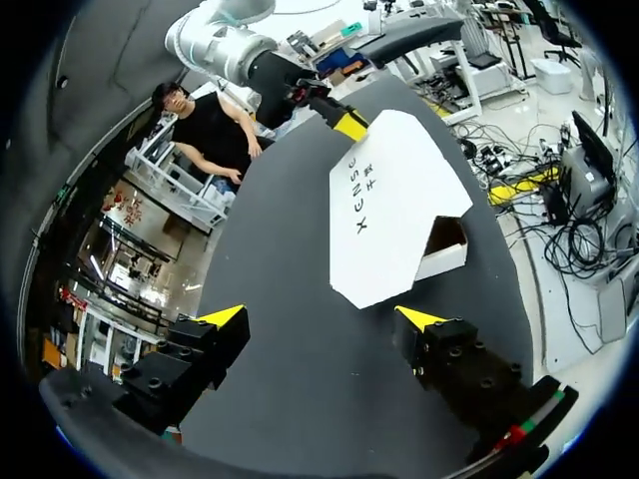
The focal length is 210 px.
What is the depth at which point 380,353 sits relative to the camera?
186 millimetres

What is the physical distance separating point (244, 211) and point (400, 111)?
49.9 cm

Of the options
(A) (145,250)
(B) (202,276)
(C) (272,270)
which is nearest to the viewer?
(C) (272,270)

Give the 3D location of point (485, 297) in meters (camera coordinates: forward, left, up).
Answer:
(0.147, -0.154, -0.060)

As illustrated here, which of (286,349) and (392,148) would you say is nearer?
(392,148)

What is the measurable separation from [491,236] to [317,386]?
25.9cm

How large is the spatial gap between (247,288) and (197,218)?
3346mm

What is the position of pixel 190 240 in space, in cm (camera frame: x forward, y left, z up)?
(393.5, 283.1, -14.4)

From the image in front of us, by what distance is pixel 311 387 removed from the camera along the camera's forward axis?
0.21 m

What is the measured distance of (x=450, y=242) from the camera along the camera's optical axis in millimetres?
165

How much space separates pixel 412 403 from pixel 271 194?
0.52m

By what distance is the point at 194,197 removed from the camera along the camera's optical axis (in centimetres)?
259.3

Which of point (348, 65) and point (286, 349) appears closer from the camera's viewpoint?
point (286, 349)

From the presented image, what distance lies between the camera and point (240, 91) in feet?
11.97

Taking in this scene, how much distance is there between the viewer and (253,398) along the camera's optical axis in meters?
0.24

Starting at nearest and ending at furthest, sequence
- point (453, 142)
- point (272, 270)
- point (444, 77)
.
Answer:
1. point (453, 142)
2. point (272, 270)
3. point (444, 77)

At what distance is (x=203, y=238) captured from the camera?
342.3 centimetres

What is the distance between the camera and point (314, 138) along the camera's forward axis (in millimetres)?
548

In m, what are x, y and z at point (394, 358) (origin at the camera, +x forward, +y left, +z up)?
(0.174, -0.073, -0.124)

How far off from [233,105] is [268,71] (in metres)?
1.26

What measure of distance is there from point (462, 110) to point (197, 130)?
189.3 centimetres

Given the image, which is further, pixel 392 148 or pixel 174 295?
pixel 174 295

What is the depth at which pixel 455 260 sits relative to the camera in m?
0.17
